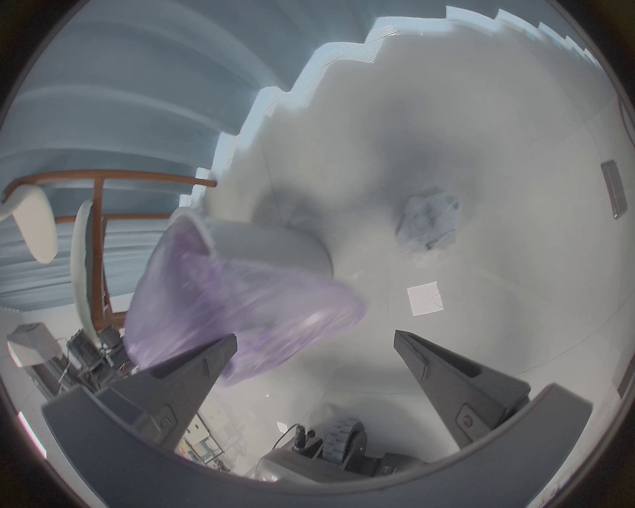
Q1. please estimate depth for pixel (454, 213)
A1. 16.2 cm

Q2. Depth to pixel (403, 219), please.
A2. 25.6 cm

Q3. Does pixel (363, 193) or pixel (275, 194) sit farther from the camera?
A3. Pixel (275, 194)

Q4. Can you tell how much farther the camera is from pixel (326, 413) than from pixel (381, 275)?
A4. 8.5 cm

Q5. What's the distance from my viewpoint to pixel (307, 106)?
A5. 34.3 cm

